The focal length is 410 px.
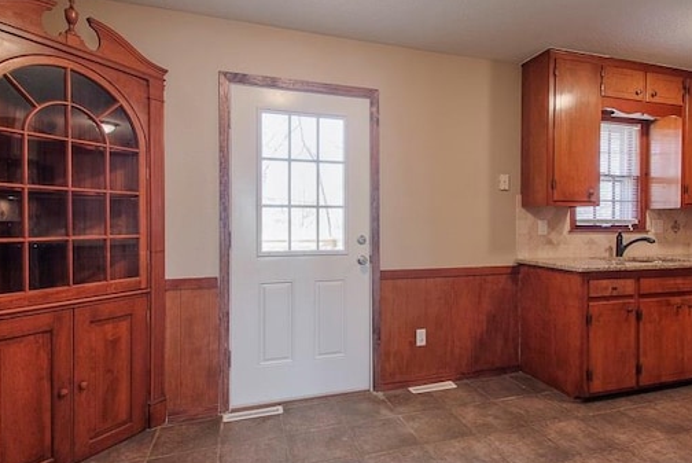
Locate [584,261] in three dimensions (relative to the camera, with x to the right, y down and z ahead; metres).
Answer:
(1.71, 0.22, 2.80)

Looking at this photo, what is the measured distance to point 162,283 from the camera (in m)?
2.43

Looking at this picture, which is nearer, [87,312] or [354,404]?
[87,312]

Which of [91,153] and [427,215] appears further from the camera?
[427,215]

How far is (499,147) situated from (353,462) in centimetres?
229

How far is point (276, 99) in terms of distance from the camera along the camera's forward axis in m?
2.59

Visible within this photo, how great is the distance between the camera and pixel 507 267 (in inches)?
119

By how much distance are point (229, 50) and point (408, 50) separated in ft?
3.86

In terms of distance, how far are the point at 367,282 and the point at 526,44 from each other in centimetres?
194

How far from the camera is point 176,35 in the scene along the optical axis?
8.06ft

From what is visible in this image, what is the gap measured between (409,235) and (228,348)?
4.49 ft

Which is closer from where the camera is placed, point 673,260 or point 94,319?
point 94,319

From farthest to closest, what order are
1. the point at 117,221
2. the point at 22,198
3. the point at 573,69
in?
the point at 573,69 → the point at 117,221 → the point at 22,198

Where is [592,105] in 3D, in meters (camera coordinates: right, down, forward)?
(1.75, -0.90, 2.76)

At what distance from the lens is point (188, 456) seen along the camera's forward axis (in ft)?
6.90

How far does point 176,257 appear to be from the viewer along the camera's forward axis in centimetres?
248

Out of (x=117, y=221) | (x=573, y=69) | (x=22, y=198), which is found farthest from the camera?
(x=573, y=69)

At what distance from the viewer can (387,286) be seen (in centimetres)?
281

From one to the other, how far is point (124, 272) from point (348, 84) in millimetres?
1727

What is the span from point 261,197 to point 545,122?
6.53 feet

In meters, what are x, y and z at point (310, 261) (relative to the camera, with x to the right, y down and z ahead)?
(-0.22, 0.19, 2.68)

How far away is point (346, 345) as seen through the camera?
2.76 m

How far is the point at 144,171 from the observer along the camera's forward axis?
2.33 metres
